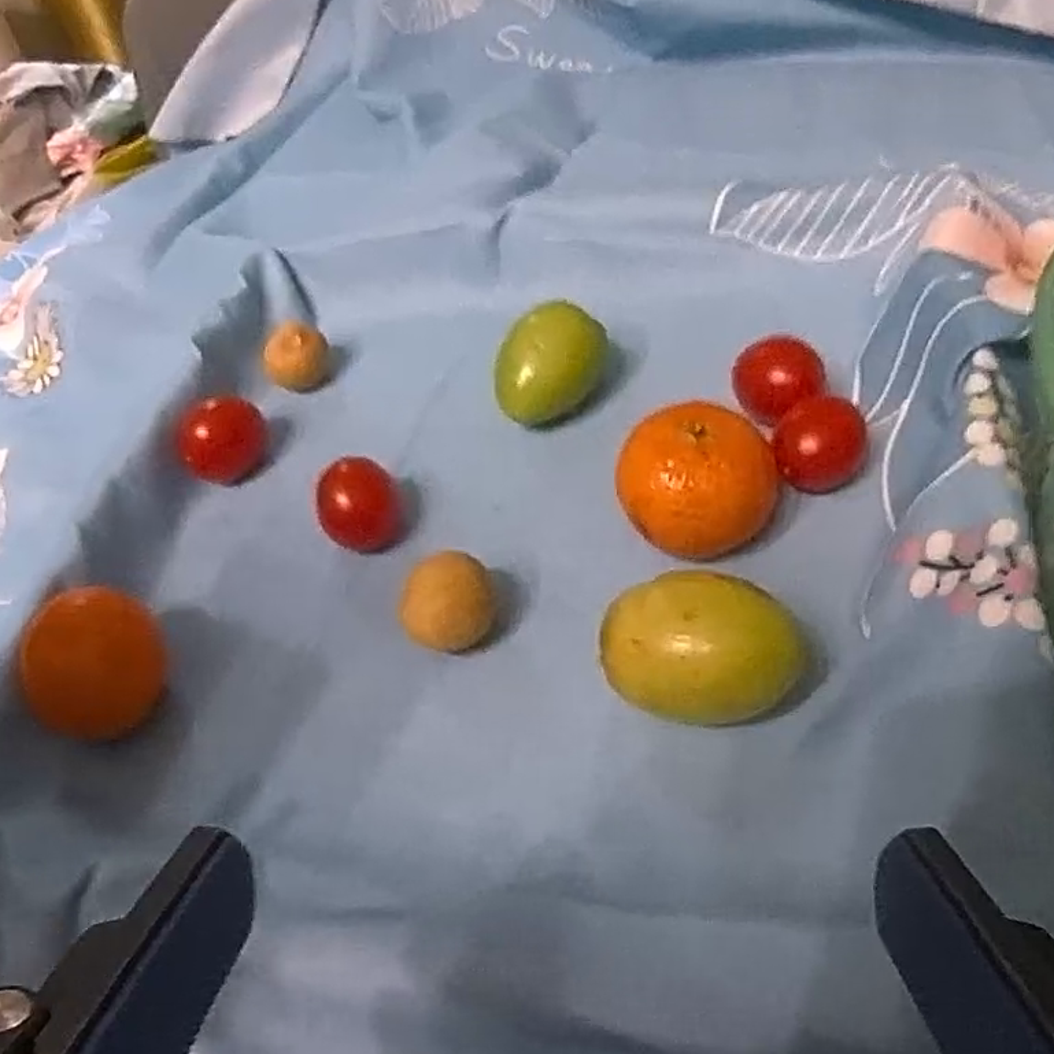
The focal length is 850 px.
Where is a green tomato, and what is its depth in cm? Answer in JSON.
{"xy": [551, 363], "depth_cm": 25.6}
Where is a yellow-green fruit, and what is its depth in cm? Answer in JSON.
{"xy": [695, 647], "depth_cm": 17.8}
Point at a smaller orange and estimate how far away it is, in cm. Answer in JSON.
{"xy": [93, 654], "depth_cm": 21.1}
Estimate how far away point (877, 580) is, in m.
0.203
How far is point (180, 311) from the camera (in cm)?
32.9
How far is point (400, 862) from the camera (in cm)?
19.0
